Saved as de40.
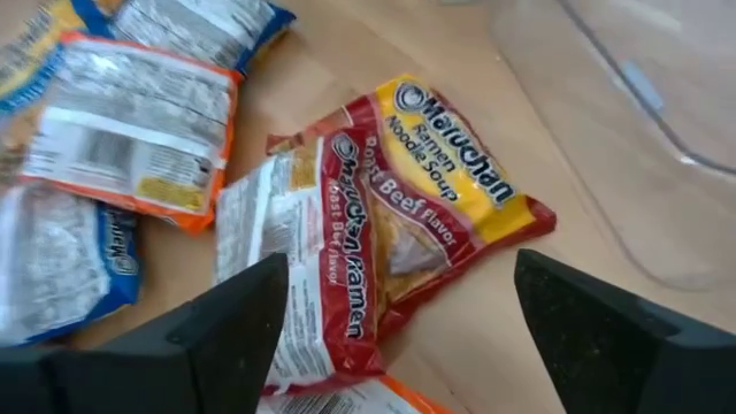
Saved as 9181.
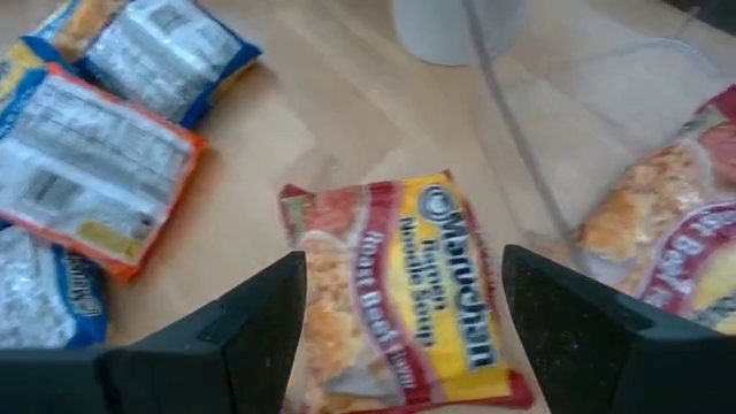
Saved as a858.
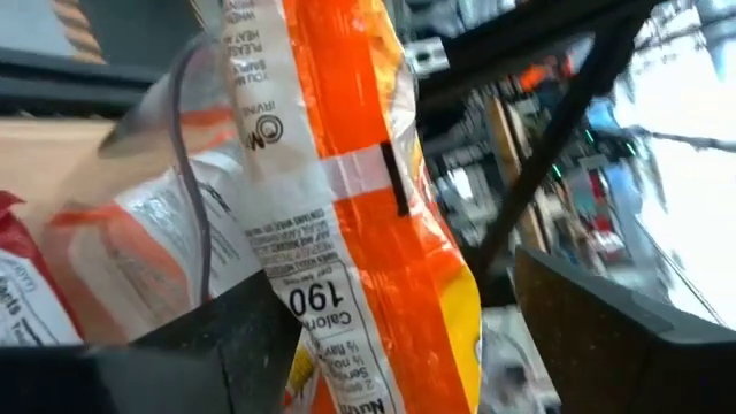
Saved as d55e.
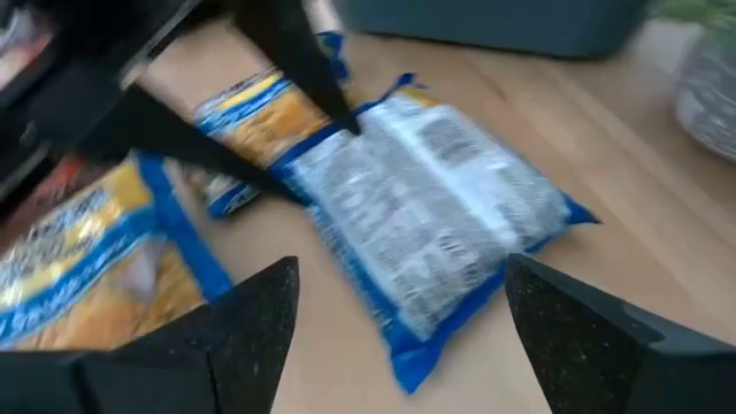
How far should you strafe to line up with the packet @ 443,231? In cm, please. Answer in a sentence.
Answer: The arm's lateral step to align the jaws with the packet @ 443,231 is 2.3 centimeters to the right.
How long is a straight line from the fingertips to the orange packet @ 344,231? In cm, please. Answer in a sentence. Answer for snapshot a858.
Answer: The distance separating the orange packet @ 344,231 from the fingertips is 4.0 centimeters.
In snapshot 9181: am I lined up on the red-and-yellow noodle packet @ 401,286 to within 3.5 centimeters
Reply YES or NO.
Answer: NO
